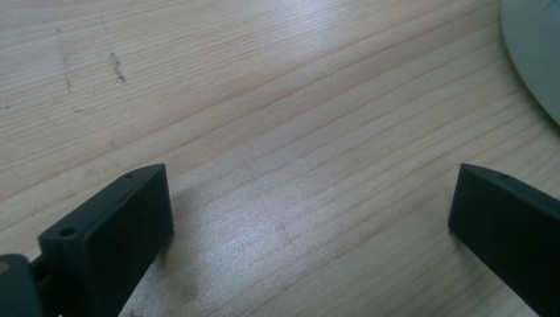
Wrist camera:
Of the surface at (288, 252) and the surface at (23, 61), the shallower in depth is the surface at (288, 252).
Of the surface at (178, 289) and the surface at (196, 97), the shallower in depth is the surface at (178, 289).
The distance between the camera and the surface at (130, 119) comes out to 12.5 cm.
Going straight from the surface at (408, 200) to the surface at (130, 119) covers 12.1 cm.
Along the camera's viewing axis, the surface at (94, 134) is 12.1 cm out.
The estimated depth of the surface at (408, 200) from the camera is 11.0 cm.
